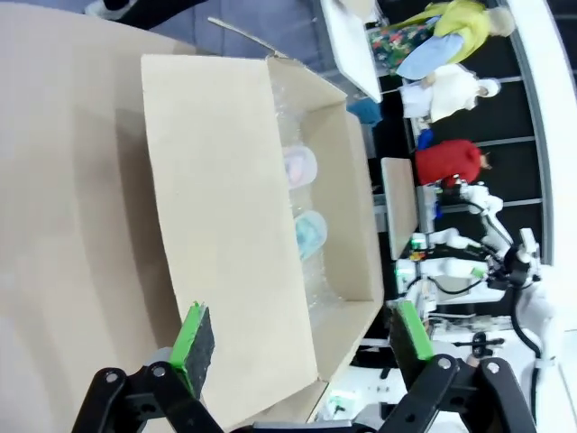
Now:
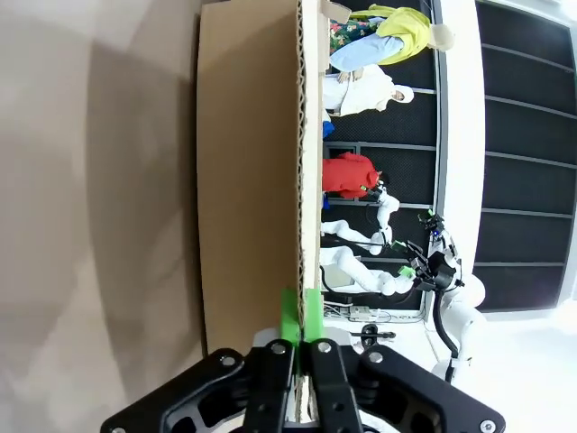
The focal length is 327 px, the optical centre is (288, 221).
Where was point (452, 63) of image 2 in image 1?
[529, 45]
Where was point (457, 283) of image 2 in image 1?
[534, 279]
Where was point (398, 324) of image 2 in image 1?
hidden
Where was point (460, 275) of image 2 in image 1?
[536, 270]
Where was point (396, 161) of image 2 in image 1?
[499, 157]
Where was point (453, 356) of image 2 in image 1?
[537, 356]
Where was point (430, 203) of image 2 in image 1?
[540, 197]
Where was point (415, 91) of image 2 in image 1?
[501, 82]
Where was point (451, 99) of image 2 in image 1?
[538, 83]
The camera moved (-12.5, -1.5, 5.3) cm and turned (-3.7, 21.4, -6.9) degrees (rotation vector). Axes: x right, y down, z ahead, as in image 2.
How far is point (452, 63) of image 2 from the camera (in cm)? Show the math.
Match in image 1: (529, 45)
Lens distortion: too large to triangulate
Depth ≈ 378.1 cm
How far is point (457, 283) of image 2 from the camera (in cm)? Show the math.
Match in image 1: (534, 279)
Lens distortion: too large to triangulate
Depth ≈ 77.7 cm
